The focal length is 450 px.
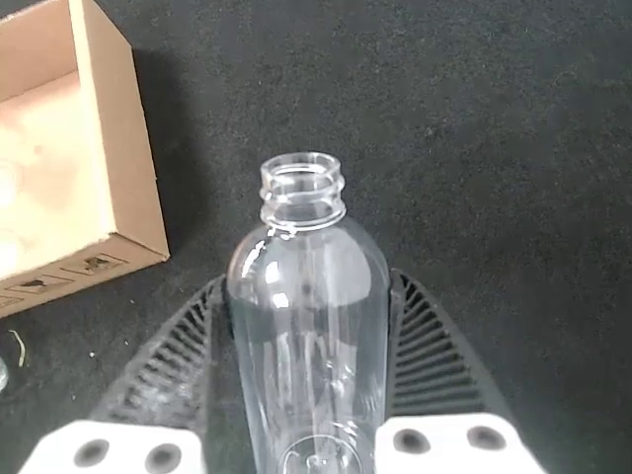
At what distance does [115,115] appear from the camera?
0.241 metres

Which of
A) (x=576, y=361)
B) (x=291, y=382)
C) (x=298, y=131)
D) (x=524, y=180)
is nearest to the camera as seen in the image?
(x=291, y=382)

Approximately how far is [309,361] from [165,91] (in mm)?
221

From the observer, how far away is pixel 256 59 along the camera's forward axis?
0.274 metres

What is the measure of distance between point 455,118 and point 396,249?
77 mm

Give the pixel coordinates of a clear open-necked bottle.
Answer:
(308,248)

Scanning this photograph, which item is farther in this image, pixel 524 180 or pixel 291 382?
pixel 524 180

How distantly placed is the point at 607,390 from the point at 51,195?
1.005 ft

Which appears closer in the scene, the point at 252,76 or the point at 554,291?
the point at 554,291

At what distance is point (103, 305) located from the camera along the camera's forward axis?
247 mm

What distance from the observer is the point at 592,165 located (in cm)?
21.4

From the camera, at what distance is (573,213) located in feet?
0.689

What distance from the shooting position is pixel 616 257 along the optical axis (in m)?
0.201

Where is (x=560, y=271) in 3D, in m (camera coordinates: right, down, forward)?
(0.113, 0.018, 0.205)

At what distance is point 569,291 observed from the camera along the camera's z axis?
20.1 centimetres

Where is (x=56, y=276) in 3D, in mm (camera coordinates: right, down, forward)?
(-125, 22, 223)

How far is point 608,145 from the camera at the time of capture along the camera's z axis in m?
0.215

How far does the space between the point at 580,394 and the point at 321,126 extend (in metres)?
0.178
